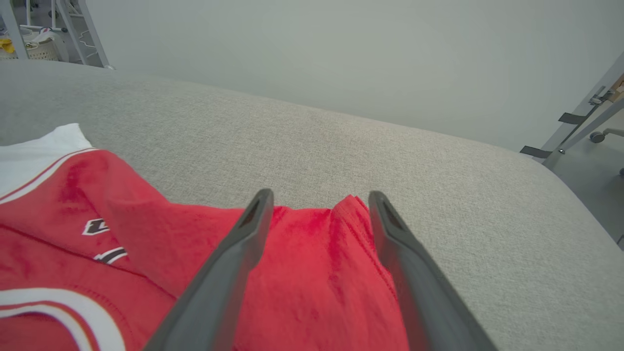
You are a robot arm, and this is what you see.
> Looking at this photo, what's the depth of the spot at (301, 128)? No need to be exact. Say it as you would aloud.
Thirty-one centimetres.
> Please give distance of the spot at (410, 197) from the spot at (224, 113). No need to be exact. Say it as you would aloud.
Twenty-four centimetres.
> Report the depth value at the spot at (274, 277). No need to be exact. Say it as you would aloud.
Sixteen centimetres.
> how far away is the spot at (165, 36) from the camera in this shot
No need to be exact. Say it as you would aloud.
Fifty-six centimetres.
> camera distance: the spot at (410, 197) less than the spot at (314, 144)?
Yes.
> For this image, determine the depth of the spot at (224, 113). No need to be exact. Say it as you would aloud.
Thirty centimetres.
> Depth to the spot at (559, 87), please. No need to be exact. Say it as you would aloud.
Forty-one centimetres.
